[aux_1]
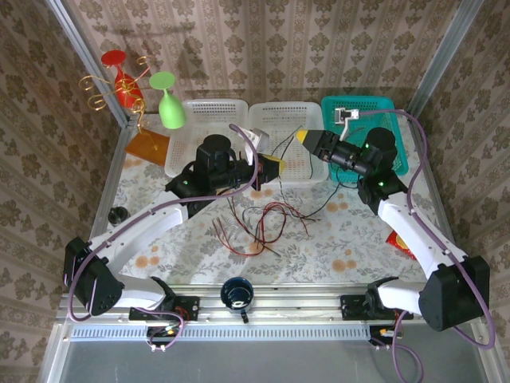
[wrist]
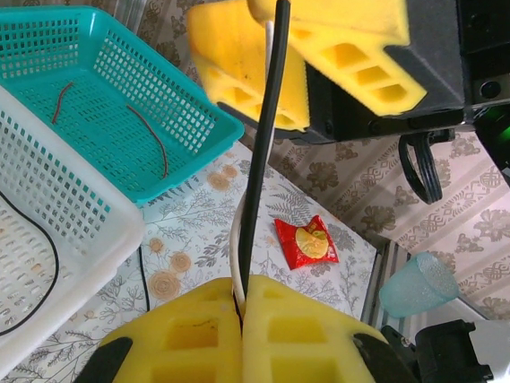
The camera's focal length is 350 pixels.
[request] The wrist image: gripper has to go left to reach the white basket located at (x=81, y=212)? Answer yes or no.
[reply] yes
